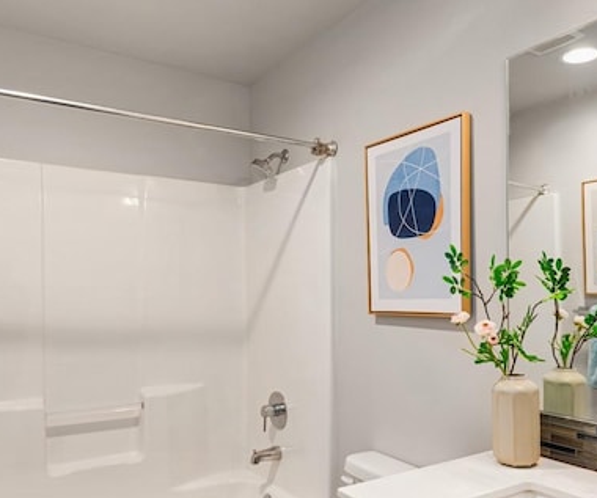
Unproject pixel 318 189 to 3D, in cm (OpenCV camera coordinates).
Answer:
(9, -25, 240)

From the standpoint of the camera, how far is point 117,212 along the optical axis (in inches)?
107

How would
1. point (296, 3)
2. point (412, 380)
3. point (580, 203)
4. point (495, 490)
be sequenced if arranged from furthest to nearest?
point (296, 3) → point (412, 380) → point (580, 203) → point (495, 490)

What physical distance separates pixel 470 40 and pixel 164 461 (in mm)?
2268

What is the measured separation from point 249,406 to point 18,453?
1.07 m

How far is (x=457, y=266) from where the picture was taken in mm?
1568

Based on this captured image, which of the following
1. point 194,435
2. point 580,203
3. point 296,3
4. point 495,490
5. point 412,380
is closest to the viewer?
point 495,490

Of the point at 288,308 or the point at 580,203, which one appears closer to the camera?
the point at 580,203

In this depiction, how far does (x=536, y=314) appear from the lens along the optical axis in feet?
4.85

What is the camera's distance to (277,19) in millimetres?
2429

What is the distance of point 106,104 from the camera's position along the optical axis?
281cm

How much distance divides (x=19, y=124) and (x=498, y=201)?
6.97ft

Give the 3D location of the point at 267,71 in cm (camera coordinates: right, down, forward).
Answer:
(-15, -90, 297)

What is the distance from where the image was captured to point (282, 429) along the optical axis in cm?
255

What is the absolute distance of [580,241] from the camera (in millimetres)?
1397

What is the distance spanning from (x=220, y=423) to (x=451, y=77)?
2017mm

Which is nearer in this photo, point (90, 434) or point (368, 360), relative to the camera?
point (368, 360)

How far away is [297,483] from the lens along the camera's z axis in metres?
2.37

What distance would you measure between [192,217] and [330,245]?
91cm

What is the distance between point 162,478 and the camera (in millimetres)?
2646

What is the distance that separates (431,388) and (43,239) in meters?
1.82

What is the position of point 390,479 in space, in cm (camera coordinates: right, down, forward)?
(23, 57, 127)

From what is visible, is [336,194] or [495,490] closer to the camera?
[495,490]
